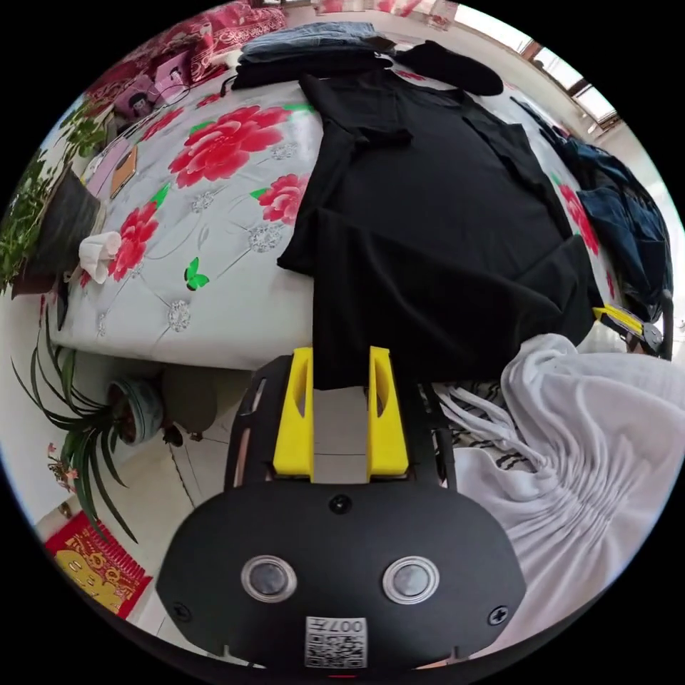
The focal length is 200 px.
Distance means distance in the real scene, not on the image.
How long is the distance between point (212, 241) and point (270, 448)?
0.247 metres

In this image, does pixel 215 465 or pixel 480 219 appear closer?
pixel 480 219

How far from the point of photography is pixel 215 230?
0.191 metres

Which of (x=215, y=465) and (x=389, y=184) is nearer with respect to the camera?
(x=389, y=184)

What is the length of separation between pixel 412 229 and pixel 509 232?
0.173 meters

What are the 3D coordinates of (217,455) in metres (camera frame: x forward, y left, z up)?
(1.169, 0.934, -0.779)

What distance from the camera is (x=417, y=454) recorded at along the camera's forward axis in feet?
0.214

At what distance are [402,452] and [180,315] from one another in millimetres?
266

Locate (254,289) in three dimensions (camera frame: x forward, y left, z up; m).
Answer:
(0.193, 0.096, 0.063)

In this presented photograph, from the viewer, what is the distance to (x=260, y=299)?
19.4 cm

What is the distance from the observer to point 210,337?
0.199 m

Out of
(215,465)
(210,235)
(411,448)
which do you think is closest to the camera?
(411,448)

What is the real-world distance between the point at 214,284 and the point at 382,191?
223 mm

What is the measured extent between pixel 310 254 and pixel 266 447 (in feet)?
0.567

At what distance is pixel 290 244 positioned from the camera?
0.181 m

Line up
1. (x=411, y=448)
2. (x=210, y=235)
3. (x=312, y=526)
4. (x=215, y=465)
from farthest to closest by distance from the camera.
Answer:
1. (x=215, y=465)
2. (x=210, y=235)
3. (x=411, y=448)
4. (x=312, y=526)

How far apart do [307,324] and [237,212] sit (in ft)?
0.564

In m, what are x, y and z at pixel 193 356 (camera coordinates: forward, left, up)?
(0.215, 0.195, -0.009)

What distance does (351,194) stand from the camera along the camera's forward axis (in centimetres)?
19.0

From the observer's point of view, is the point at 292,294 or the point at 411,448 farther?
the point at 292,294

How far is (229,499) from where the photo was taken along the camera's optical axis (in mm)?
44

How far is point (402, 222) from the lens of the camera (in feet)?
0.640

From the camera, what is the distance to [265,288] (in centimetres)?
19.3
